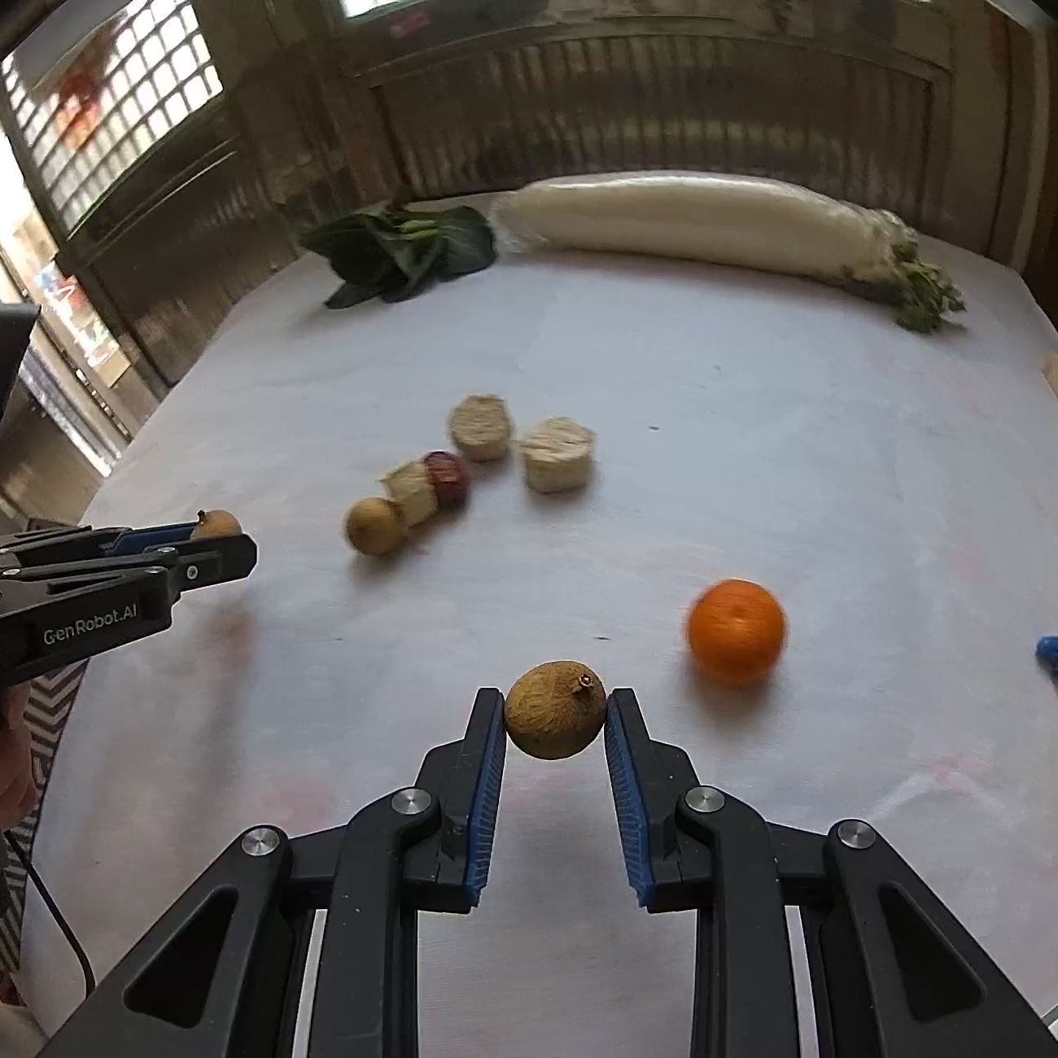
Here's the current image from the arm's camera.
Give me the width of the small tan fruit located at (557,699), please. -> 2.3 centimeters.
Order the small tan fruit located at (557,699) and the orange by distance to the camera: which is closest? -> The small tan fruit.
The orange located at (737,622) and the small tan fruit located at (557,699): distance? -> 5.9 centimeters.
